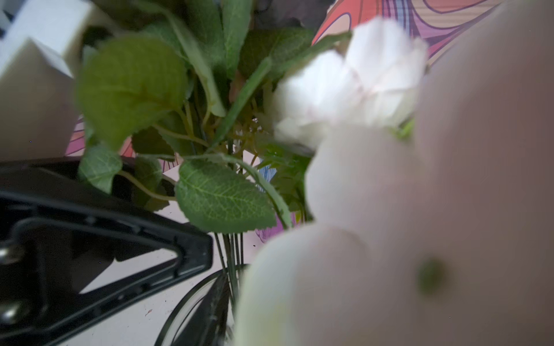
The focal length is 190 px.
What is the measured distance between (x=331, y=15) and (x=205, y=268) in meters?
0.51

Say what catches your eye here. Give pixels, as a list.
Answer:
- vase [179,306]

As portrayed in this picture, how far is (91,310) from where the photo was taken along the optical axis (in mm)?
78

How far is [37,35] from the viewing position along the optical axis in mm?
69

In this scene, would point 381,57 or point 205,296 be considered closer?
point 381,57

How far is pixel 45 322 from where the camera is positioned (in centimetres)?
7.3

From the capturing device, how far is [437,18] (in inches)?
12.51

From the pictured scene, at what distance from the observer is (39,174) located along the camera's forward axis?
7.3cm

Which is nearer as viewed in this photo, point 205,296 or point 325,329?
point 325,329

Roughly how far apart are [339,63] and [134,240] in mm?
96

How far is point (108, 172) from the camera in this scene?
9.5 cm

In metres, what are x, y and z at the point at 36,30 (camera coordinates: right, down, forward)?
(-0.082, -0.048, 0.069)

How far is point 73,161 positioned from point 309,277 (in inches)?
5.08

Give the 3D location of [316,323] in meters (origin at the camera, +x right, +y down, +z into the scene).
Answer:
(0.014, 0.039, 0.054)

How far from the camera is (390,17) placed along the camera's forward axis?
354mm

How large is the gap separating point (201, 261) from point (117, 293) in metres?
0.04

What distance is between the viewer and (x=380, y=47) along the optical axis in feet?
0.18

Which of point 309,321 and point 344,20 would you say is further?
point 344,20
